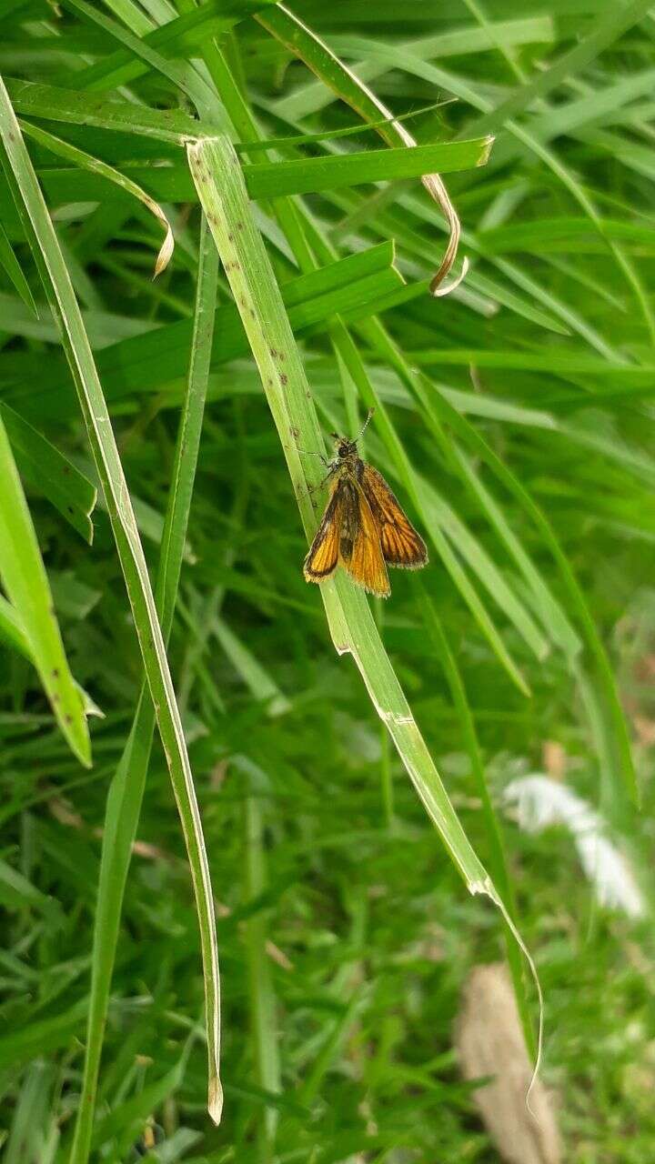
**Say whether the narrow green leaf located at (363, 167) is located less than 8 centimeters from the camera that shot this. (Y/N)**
N

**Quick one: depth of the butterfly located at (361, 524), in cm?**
13.8 centimeters

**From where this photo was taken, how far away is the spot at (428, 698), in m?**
0.203 meters

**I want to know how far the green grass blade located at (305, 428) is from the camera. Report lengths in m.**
0.125 meters

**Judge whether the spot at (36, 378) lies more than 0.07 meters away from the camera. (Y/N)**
Y

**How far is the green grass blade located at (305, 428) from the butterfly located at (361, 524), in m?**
0.016 meters

